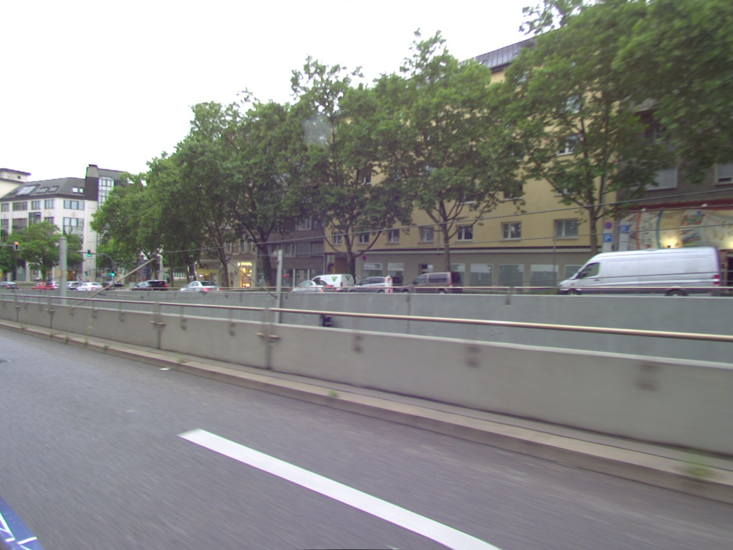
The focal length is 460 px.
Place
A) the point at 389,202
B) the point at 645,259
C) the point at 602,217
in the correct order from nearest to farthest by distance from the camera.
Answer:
the point at 645,259 → the point at 602,217 → the point at 389,202

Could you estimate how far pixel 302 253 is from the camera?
2043 inches

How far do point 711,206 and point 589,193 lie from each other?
7.25 m

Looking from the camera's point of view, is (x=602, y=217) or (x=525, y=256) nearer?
(x=602, y=217)

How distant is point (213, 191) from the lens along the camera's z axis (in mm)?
40689

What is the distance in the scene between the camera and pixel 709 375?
10.5m

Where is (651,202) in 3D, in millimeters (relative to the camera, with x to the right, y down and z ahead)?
(17755, -4406, 29056)

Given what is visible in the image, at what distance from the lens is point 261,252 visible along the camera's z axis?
46.5m

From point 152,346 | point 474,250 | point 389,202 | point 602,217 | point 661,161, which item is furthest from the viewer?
point 474,250

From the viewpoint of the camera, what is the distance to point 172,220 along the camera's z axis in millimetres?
48577

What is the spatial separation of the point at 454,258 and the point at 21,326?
30.2 m

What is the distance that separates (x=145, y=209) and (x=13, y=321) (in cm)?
4227

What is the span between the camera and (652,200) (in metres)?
29.1

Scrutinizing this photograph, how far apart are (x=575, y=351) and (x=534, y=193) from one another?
940 inches

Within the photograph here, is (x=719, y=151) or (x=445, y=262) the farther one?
(x=445, y=262)

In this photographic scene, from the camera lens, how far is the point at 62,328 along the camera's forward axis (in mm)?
12359

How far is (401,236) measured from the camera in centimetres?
4195

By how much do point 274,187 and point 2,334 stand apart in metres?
29.6

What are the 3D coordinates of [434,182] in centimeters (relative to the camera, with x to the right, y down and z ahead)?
(418, -553, 2807)

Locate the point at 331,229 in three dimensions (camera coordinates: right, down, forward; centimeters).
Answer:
(-312, -392, 4082)

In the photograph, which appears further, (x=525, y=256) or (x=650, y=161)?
(x=525, y=256)

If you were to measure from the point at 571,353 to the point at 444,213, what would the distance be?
20.9 m

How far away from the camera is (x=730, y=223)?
2639cm
